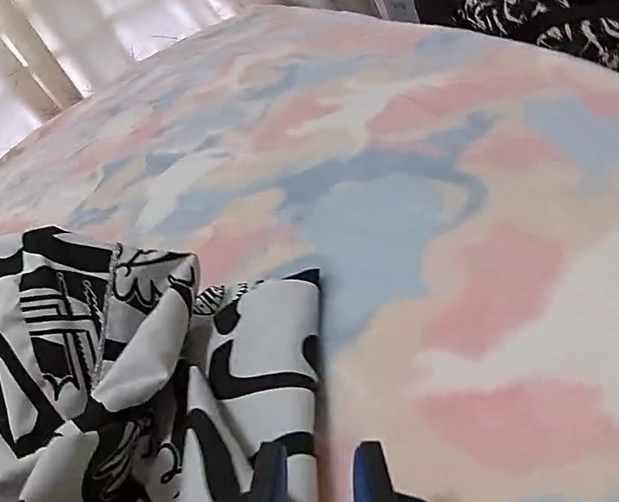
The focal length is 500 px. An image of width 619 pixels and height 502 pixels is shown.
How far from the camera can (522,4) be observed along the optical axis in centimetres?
68.0

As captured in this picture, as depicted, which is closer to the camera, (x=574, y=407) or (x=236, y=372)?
(x=574, y=407)

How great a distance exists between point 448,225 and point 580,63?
0.683 feet

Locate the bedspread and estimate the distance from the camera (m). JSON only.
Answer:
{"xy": [601, 296], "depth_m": 0.182}

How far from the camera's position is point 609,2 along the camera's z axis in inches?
21.67

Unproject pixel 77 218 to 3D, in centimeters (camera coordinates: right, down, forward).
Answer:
(-26.1, -4.3, 52.4)

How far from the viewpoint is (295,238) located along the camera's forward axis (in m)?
0.31

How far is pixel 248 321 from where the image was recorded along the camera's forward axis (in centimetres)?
23.2

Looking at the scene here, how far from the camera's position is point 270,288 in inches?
9.75

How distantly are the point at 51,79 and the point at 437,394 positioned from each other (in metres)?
1.35

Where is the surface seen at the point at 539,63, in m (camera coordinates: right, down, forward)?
(0.182, -0.158, 0.355)

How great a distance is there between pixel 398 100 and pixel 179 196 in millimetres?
207

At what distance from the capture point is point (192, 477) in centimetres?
16.0

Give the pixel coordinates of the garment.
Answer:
(89, 384)

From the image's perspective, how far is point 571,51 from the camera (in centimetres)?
59.3

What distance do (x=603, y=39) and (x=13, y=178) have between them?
3.510 feet

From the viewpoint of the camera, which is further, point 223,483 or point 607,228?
point 607,228

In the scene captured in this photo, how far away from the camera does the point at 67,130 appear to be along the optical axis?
95.3 cm

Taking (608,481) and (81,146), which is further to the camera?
(81,146)
